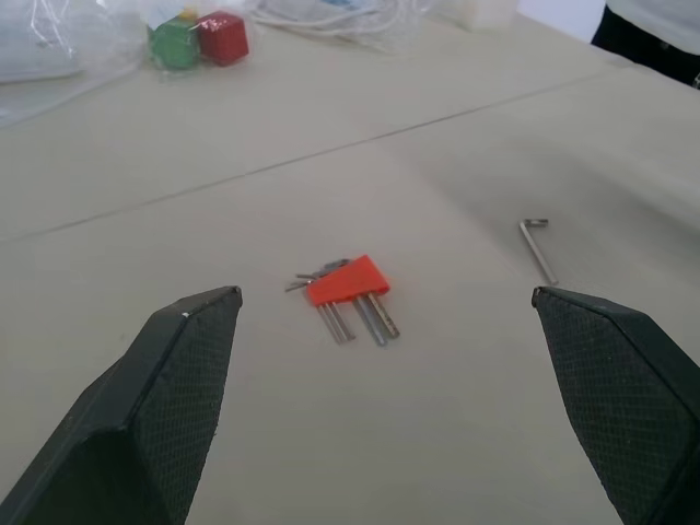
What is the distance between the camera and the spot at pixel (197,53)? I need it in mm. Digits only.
467

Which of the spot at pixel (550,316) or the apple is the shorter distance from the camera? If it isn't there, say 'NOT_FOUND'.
NOT_FOUND

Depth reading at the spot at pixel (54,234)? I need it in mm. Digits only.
272

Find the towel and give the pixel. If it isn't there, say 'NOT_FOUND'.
NOT_FOUND

